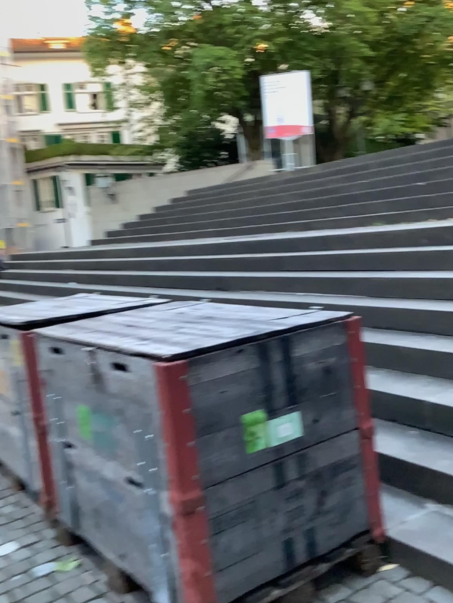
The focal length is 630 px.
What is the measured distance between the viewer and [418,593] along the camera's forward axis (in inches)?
85.6

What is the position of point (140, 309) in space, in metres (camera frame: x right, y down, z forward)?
(-0.40, 0.04, 2.93)

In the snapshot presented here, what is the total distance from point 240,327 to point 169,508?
629 mm

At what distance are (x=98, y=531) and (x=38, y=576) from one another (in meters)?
0.29

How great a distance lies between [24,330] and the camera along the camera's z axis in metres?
3.03

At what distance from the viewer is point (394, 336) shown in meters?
3.71

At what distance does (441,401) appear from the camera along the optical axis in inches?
116

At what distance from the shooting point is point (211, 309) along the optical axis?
269 centimetres

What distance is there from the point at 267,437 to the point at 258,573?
0.43 meters

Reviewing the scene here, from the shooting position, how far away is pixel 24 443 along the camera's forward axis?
3403mm

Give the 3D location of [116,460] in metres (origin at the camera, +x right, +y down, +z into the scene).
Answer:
(-0.41, 0.59, 2.34)

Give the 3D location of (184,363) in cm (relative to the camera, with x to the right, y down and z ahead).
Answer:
(-13, 18, 188)

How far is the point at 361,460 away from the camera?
7.51 ft

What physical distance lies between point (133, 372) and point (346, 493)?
0.87m

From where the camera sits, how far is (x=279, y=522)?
208cm

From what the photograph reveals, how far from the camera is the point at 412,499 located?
2631mm

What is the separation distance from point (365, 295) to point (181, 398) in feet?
8.99
